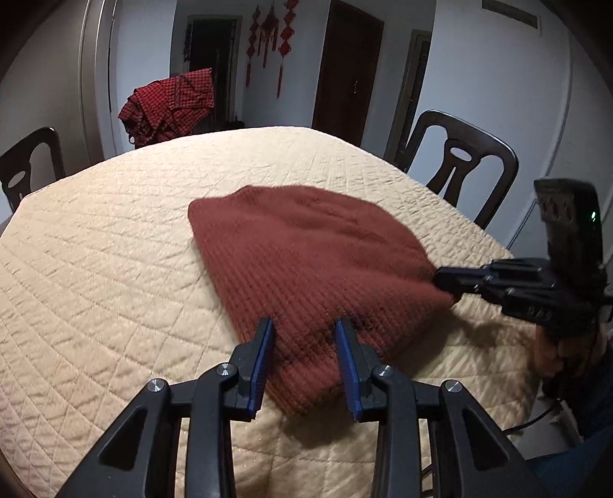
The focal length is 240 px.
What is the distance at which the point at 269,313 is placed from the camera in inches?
4.91

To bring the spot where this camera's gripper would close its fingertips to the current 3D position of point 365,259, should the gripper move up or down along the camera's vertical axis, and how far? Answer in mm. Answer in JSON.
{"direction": "up", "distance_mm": 37}

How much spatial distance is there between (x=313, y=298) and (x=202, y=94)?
1.07 metres

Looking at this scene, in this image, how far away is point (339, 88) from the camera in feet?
6.41

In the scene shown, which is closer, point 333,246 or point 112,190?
point 333,246

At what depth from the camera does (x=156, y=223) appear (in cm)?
21.4

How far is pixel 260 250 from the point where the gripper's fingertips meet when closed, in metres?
0.06

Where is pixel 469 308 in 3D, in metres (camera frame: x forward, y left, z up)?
(0.182, -0.160, -0.044)

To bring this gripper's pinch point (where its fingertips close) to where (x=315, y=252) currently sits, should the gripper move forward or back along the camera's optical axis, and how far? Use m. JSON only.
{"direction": "forward", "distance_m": 0.031}

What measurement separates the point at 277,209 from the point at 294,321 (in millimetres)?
114

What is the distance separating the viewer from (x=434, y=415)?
0.06 meters

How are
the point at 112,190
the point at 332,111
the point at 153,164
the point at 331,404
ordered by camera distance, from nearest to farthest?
the point at 331,404 → the point at 112,190 → the point at 153,164 → the point at 332,111

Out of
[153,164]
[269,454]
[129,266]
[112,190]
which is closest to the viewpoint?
[269,454]

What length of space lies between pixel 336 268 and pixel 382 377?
0.09m

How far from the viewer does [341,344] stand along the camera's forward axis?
0.10 meters

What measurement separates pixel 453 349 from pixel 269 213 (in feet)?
0.63

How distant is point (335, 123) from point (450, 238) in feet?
8.08

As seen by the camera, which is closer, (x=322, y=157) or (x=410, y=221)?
(x=410, y=221)

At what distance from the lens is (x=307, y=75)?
5.772ft

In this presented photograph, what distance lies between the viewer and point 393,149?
2.41m

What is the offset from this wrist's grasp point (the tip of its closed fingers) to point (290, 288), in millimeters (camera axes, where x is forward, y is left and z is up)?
(4, 6, 20)

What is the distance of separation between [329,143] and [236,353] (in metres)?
0.50

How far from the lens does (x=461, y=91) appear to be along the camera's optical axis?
75.7 cm

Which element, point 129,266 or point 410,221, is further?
point 410,221

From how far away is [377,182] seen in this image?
1.145 ft

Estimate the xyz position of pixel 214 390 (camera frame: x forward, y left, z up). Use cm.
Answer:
(6.6, 2.9, -4.2)

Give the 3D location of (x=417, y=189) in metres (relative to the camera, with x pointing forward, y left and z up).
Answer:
(0.362, -0.201, 0.128)
